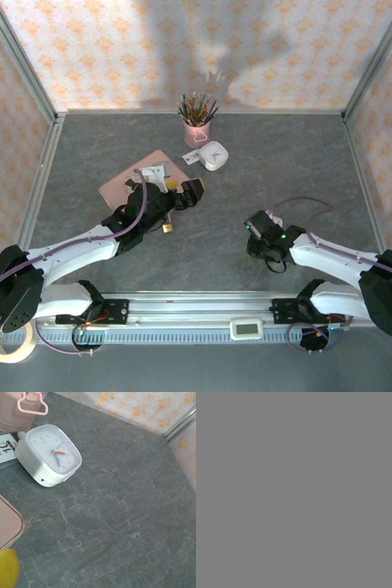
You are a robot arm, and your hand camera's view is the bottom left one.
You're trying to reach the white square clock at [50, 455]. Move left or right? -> left
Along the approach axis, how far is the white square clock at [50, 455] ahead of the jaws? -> 24.5 centimeters
